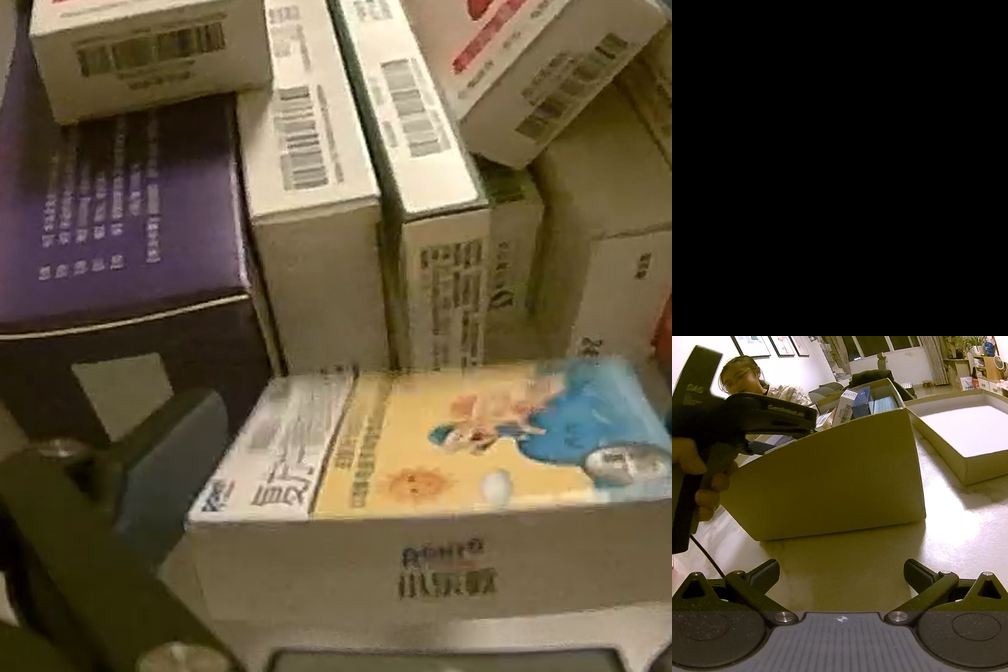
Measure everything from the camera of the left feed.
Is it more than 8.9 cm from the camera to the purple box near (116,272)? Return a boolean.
true
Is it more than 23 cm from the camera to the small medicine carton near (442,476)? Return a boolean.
false
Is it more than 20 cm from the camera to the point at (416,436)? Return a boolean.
false
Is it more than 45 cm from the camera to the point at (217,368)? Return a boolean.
false
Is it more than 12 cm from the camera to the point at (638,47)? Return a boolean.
true
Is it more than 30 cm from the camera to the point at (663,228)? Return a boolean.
false
